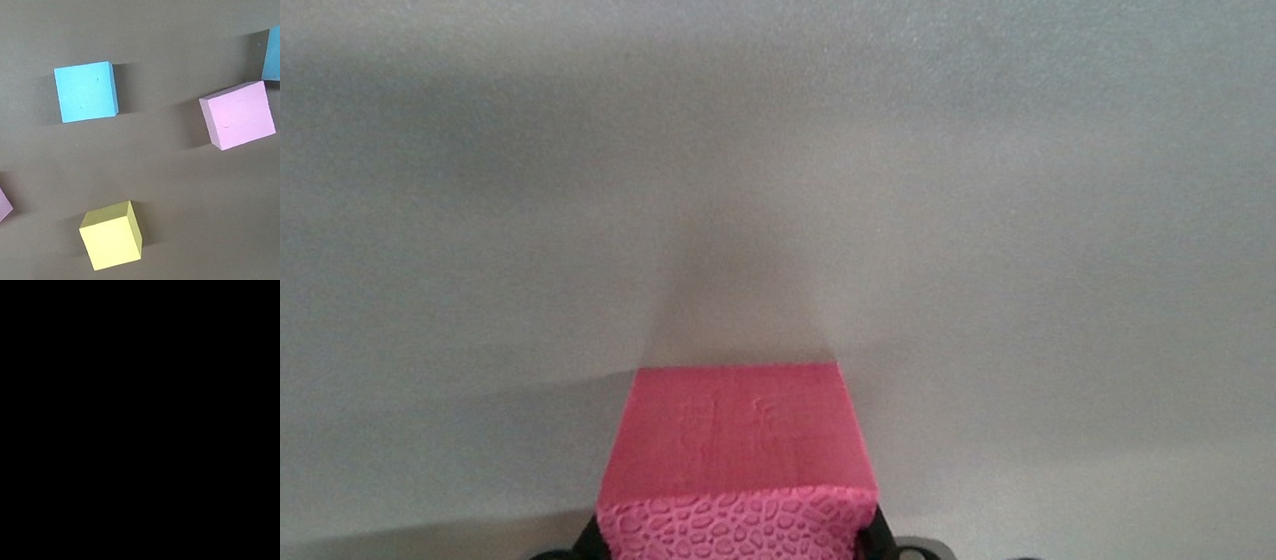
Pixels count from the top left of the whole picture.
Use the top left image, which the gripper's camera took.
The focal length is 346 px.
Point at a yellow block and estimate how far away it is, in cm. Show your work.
Position in the image: (112, 234)
Edges: (103, 208), (119, 264)
Size in pixels = sqrt((119 - 103)**2 + (264 - 208)**2) = 58 px
Actual size ~ 7.7 cm
Distance = focal length * actual size / size in pixels = 346 * 7.7 / 58 = 45.9 cm
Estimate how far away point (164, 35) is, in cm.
41.5
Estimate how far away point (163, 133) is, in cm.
44.6
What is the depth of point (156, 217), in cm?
47.8
